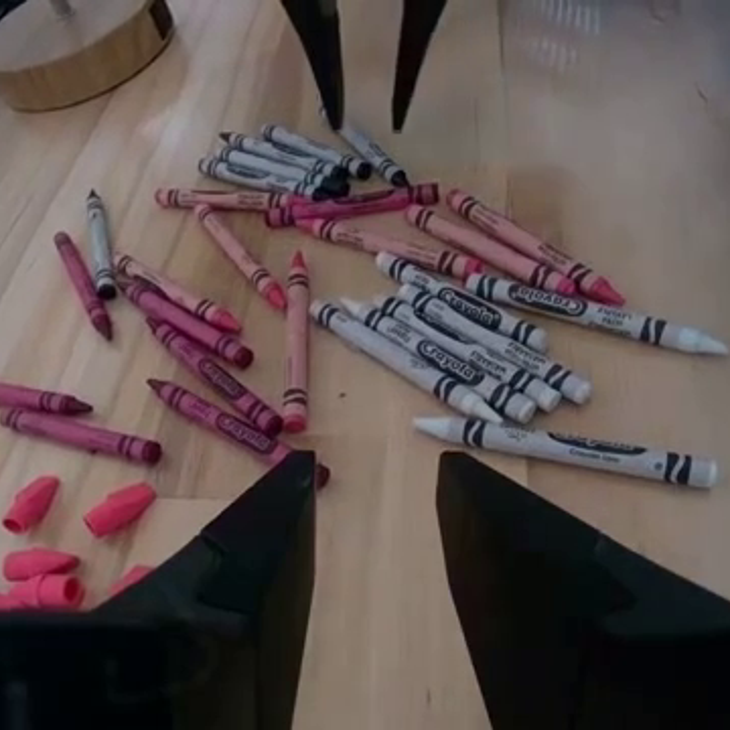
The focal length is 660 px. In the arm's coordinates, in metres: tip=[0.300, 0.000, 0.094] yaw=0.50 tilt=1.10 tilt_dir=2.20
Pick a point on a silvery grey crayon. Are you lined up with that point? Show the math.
Silvery grey crayon: pixel (631, 459)
Spot straight below the gripper: (444, 673)
Gap right in the image ≈ 0.064 m
Gap up in the image ≈ 0.055 m
Image right, in the arm's axes = (cos(yaw), sin(yaw)) = (cos(0.50), sin(0.50)) = (0.878, 0.479)
Image up, in the arm's axes = (-sin(yaw), cos(yaw)) = (-0.479, 0.878)
Move = gap right × image right + gap up × image up = 0.064 × (0.878, 0.479) + 0.055 × (-0.479, 0.878) = (0.030, 0.079) m
New position = tip + move = (0.300, 0.000) + (0.030, 0.079) = (0.330, 0.079) m
Distance to move = √(0.030² + 0.079²) = 0.085 m
Lined up (within 0.02 m)? 0.085 ≥ 0.02, so no
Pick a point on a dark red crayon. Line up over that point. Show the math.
Dark red crayon: pixel (78, 434)
Spot straight below the gripper: (444, 673)
Gap right in the image ≈ -0.131 m
Gap up in the image ≈ 0.096 m
Image right, in the arm's axes = (cos(yaw), sin(yaw)) = (cos(0.50), sin(0.50)) = (0.878, 0.479)
Image up, in the arm's axes = (-sin(yaw), cos(yaw)) = (-0.479, 0.878)
Move = gap right × image right + gap up × image up = -0.131 × (0.878, 0.479) + 0.096 × (-0.479, 0.878) = (-0.161, 0.022) m
New position = tip + move = (0.300, 0.000) + (-0.161, 0.022) = (0.139, 0.022) m
Distance to move = √((-0.161)² + 0.022²) = 0.162 m
Lined up already (within 0.02 m)? 0.162 ≥ 0.02, so no
